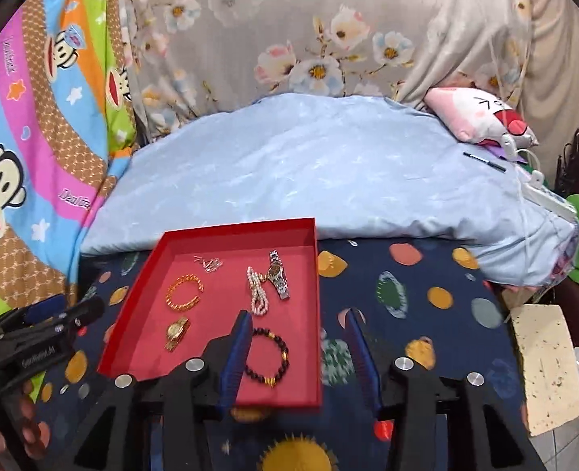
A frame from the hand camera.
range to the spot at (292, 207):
397mm.
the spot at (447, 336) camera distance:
223mm.
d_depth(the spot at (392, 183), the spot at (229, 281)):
95mm.
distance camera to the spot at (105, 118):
670mm.
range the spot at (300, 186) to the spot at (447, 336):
339mm.
